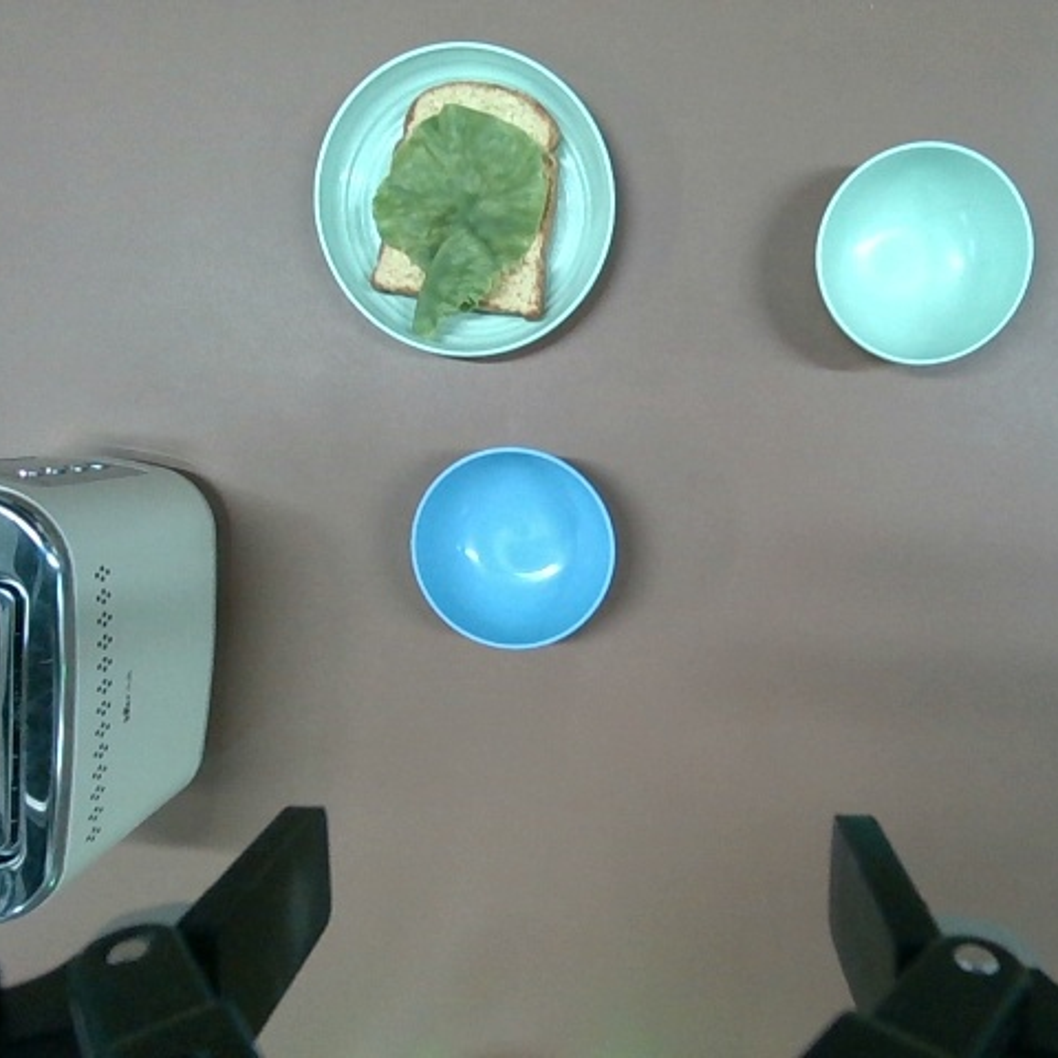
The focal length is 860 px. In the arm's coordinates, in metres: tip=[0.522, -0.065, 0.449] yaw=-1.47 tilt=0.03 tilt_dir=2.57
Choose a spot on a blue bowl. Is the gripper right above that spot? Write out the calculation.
Blue bowl: at (512, 530)
Where the gripper would land: (633, 554)
Error right in the image ≈ -0.084 m
Error up in the image ≈ 0.022 m
Image right, in the arm's axes = (cos(yaw), sin(yaw)) = (cos(-1.47), sin(-1.47)) = (0.101, -0.995)
Image up, in the arm's axes = (-sin(yaw), cos(yaw)) = (0.995, 0.101)
Move = error right · image right + error up · image up = -0.084 · (0.101, -0.995) + 0.022 · (0.995, 0.101) = (0.013, 0.086) m
New position = tip + move = (0.522, -0.065) + (0.013, 0.086) = (0.535, 0.021) m
Distance to move = √(0.013² + 0.086²) = 0.087 m
Lined up (within 0.02 m)? 0.087 ≥ 0.02, so no
